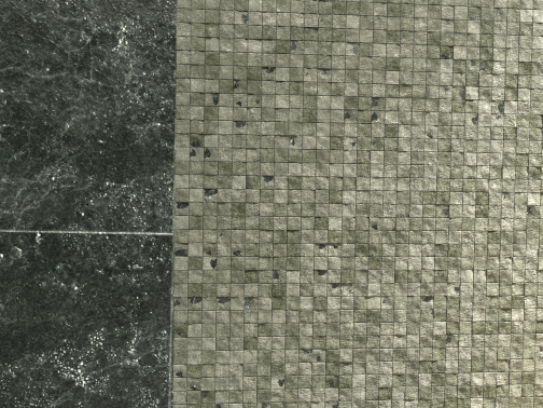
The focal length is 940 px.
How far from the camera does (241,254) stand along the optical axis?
1491mm

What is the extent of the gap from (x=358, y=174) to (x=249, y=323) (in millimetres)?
278

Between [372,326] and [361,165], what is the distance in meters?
0.25

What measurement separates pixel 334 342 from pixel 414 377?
0.14 meters

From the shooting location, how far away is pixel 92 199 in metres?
1.50

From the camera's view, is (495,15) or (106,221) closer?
(495,15)

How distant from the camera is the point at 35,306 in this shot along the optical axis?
60.3 inches

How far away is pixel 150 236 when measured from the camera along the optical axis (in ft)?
4.93

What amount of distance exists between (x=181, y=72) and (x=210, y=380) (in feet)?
1.52

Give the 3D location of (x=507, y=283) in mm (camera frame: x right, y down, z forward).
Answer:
(363, 128, 1454)

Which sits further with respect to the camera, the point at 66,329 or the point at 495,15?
the point at 66,329

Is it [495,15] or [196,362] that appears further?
[196,362]

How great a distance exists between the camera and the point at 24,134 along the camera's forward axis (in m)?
1.50

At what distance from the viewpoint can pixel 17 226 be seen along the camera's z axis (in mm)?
1518

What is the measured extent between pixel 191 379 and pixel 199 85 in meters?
0.44

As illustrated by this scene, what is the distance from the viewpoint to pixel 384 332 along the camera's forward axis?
4.86 ft

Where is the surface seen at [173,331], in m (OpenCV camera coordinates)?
(-0.14, 0.19, 1.51)

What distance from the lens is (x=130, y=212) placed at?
1.50m

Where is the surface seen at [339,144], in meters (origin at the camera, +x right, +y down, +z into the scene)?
(0.10, -0.09, 1.45)

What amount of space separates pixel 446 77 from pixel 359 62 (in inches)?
5.3

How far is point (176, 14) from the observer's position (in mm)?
1452
